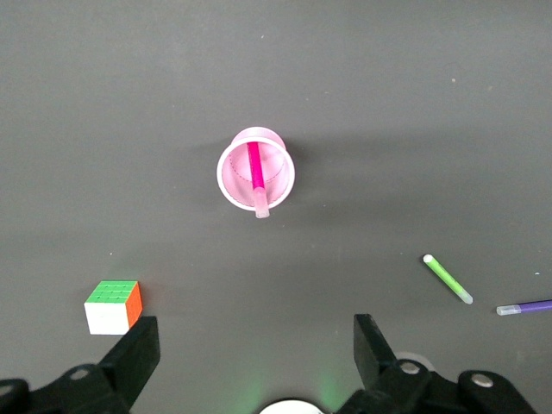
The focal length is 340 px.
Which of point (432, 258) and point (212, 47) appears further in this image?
point (432, 258)

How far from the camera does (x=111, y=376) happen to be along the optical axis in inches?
4.45

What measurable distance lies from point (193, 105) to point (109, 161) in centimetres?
14.8

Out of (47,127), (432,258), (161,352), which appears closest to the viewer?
(47,127)

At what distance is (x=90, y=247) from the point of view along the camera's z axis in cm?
52.6

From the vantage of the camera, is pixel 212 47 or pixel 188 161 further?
pixel 188 161

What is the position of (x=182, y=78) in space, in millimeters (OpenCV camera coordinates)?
(-126, -174, 436)

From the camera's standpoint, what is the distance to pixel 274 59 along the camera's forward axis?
0.432 meters

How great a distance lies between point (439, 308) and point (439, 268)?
0.095 m

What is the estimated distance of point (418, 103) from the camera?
46.1 cm

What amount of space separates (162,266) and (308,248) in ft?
0.785

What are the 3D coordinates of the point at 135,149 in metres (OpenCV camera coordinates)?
(-0.202, -0.086, 0.470)

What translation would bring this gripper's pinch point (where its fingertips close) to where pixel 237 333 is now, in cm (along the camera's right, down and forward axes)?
(-6.4, 16.0, 44.0)

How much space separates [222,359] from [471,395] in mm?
603

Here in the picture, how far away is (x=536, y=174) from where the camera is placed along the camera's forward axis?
509mm

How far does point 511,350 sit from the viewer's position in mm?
646

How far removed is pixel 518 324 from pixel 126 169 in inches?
29.06

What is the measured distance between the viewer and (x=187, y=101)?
0.448 metres

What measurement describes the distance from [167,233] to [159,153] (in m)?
0.126

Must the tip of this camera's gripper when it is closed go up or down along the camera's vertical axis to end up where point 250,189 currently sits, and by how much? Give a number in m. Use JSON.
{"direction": "up", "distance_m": 0.092}

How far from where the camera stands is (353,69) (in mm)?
440

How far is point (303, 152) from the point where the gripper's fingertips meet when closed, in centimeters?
35.2

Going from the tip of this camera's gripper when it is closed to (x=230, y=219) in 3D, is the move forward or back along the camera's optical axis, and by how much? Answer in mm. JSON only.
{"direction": "forward", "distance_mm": 353}

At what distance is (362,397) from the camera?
0.280 ft

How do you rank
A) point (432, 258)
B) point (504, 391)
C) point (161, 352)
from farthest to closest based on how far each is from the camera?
point (161, 352) > point (432, 258) > point (504, 391)

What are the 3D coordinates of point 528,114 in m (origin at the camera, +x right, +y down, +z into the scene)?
(0.356, -0.138, 0.473)
